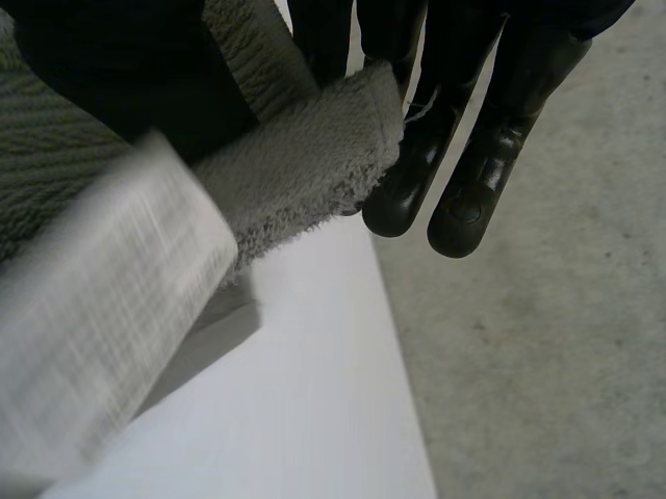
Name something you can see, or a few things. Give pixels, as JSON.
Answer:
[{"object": "white label", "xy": [94, 313]}]

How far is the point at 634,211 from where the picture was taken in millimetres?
442

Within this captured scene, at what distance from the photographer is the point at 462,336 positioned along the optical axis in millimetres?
516

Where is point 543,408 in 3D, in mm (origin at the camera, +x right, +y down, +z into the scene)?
(254, 192, 482)

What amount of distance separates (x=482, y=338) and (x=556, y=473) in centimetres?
17.5

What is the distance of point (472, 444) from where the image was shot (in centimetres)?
51.4

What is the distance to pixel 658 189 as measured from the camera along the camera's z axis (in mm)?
433

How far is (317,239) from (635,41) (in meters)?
0.403

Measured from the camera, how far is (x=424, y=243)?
0.531 metres

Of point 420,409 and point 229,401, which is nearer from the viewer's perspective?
point 229,401

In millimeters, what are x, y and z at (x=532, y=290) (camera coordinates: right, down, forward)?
(240, 53, 483)

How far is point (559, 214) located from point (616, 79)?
15.6 cm

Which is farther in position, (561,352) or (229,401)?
(561,352)

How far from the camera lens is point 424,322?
0.533 metres

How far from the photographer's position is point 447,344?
0.523 meters

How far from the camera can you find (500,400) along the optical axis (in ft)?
1.641

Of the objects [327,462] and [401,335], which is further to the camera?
[401,335]

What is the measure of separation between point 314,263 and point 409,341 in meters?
0.203
